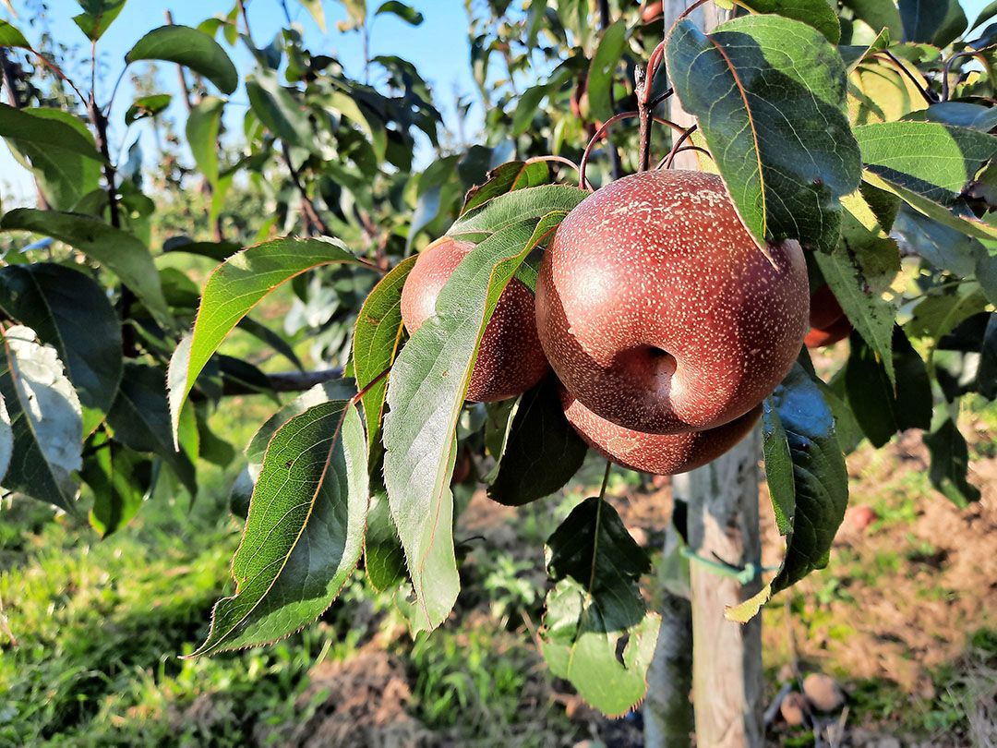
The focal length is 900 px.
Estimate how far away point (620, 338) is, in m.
0.27
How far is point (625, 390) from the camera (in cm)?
28.0
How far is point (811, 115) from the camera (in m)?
0.24
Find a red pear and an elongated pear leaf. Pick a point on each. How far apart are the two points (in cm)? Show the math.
Red pear: pixel (668, 304), depth ≈ 25.7 cm
Elongated pear leaf: pixel (440, 409), depth ≈ 24.8 cm
Difference across the image ≈ 7.1 cm
Depth difference = 25.7 − 24.8 = 0.9 cm
Distance = √(difference across the image² + depth difference²) = √(7.1² + 0.9²) = 7.2 cm
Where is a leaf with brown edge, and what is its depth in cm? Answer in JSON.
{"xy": [297, 530], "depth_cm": 31.9}
